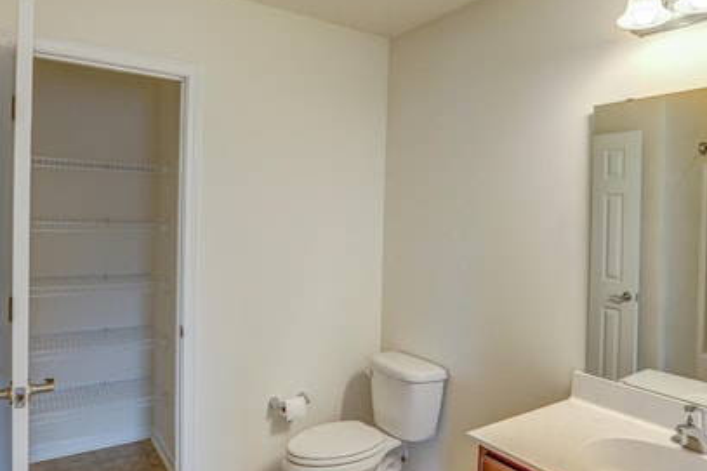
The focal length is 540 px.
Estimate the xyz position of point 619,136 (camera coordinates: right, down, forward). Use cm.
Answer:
(91, -34, 178)

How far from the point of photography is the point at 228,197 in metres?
2.53

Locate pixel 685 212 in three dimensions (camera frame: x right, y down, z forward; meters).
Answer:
(1.05, -0.07, 1.63)

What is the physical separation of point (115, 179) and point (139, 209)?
0.23 m

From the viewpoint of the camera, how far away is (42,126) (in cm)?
327

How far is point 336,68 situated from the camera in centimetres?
280

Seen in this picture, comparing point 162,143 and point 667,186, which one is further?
point 162,143

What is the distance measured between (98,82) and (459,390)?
9.01 ft

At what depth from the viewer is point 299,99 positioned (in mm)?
2700

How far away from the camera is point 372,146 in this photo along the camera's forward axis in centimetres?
293

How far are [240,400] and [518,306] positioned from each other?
4.49 feet

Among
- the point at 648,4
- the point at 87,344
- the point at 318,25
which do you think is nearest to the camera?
the point at 648,4

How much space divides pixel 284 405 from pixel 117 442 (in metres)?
1.46

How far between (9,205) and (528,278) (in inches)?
77.7

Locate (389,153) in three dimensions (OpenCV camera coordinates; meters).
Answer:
(0.21, -0.44, 2.93)

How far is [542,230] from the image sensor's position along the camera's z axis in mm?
2072

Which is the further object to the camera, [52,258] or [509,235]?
[52,258]

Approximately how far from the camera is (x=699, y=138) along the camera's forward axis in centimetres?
157

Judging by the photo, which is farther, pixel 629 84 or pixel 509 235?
pixel 509 235

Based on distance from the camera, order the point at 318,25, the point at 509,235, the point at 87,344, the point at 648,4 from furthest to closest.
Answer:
the point at 87,344 → the point at 318,25 → the point at 509,235 → the point at 648,4

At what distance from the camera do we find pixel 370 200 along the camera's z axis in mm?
2950

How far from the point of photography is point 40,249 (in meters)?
3.31

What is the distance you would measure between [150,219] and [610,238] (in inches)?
110
